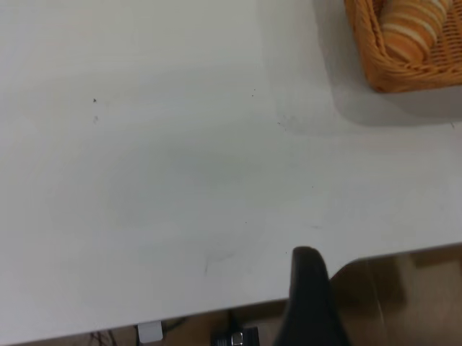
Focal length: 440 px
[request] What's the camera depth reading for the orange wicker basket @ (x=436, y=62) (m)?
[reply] 0.470 m
